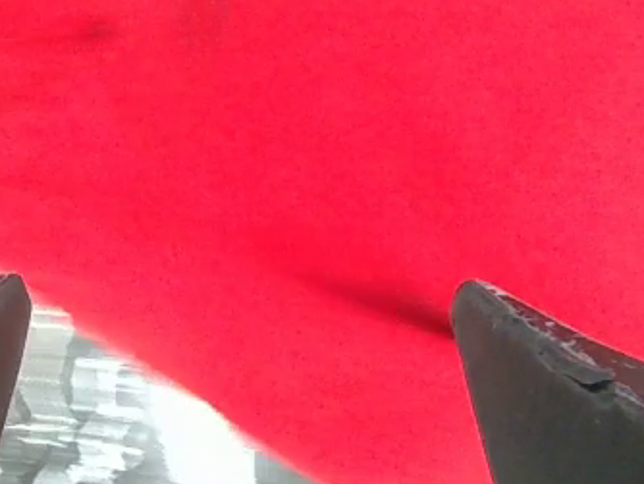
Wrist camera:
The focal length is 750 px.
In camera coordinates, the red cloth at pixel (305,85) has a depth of 27cm.
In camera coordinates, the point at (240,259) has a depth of 28cm.
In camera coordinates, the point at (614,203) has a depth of 30cm.
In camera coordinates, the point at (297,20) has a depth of 26cm.
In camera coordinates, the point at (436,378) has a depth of 31cm.
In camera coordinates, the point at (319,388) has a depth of 30cm.
